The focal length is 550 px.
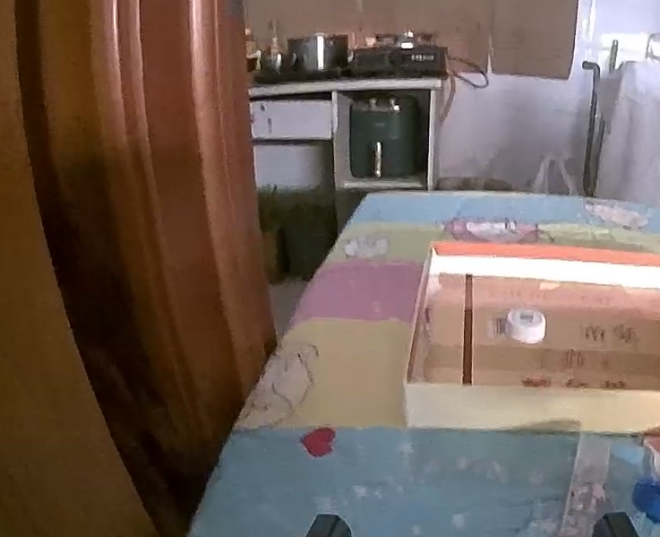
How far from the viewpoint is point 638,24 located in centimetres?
186.7

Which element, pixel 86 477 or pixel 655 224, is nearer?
pixel 86 477

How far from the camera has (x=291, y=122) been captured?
6.050 ft

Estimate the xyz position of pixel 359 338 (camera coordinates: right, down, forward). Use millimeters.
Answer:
(23, 53, 419)

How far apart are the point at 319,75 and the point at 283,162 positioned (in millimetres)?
458

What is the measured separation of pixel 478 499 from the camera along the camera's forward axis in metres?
0.260

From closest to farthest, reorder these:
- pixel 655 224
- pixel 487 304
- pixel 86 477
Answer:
pixel 86 477 → pixel 487 304 → pixel 655 224

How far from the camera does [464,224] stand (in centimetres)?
65.6

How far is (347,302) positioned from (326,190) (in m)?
1.685

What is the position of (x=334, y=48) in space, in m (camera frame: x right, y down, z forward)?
(-0.023, -0.784, 1.863)

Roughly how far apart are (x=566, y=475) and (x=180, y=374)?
229mm

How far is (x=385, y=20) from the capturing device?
211.6cm

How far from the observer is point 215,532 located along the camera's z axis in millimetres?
258

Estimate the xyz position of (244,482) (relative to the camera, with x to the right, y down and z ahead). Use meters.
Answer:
(-0.052, 0.116, 0.289)

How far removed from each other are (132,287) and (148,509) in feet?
0.388

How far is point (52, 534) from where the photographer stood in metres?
0.187

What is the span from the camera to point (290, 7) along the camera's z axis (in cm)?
217.6

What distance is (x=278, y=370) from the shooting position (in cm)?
38.7

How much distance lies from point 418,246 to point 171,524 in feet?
1.319

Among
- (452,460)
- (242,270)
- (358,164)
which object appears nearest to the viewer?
(452,460)

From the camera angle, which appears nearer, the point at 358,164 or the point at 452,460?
the point at 452,460

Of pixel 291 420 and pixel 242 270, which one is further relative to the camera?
pixel 242 270

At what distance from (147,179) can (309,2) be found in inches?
85.25
